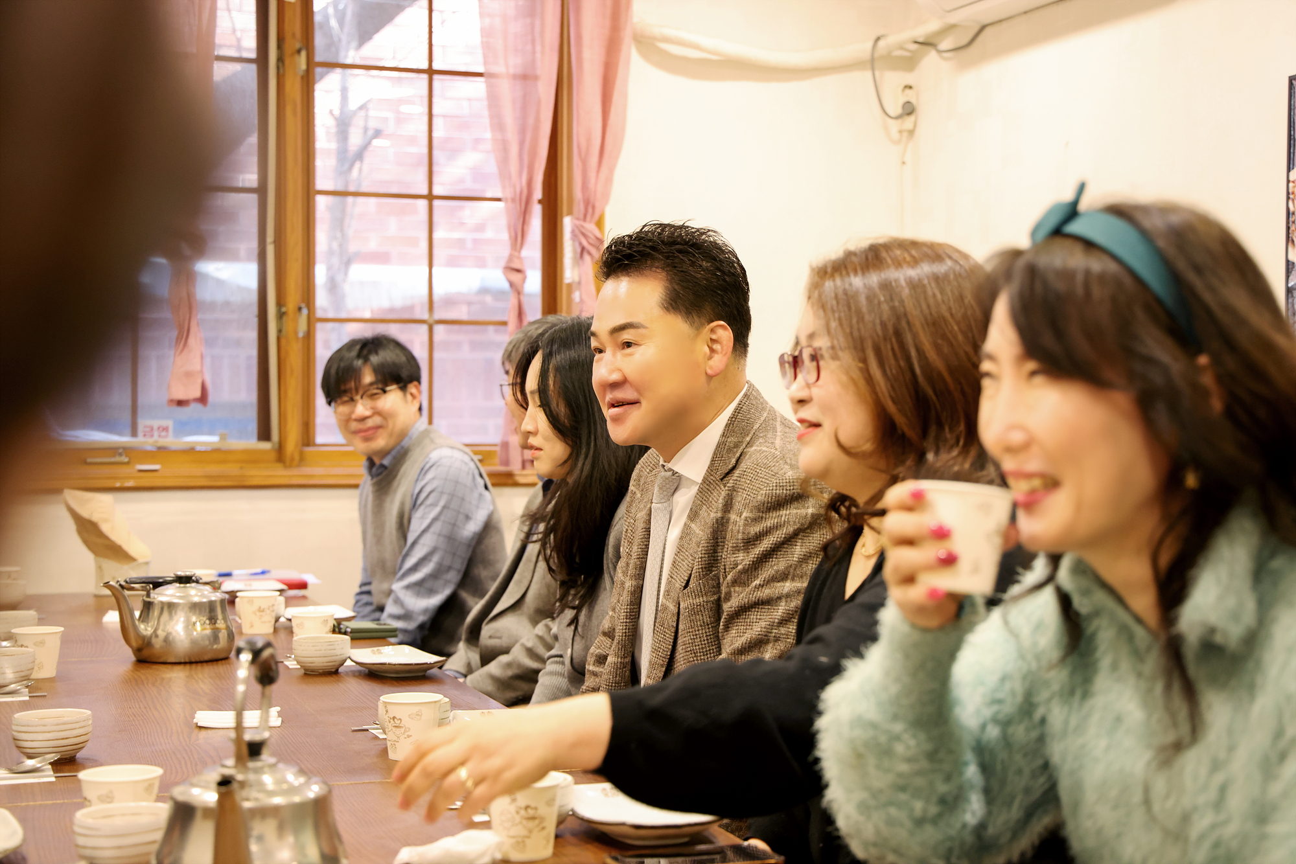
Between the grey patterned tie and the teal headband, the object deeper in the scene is the grey patterned tie.
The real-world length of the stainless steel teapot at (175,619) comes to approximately 0.7 feet.
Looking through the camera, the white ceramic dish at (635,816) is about 6.1 feet away.
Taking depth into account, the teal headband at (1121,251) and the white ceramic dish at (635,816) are 2.5 feet apart.
